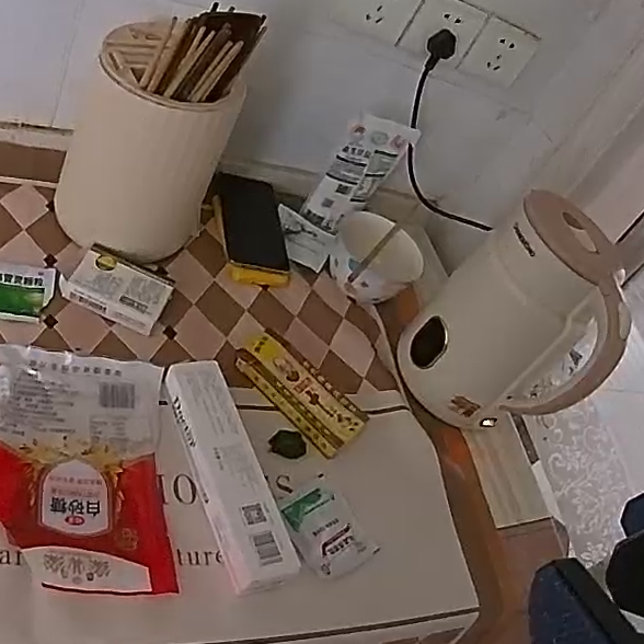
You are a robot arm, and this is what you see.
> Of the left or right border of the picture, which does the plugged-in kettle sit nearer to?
Right.
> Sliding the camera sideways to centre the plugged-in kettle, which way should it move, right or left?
Right.
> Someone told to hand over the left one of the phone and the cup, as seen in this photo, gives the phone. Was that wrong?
No.
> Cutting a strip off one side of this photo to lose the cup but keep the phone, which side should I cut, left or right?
Right.
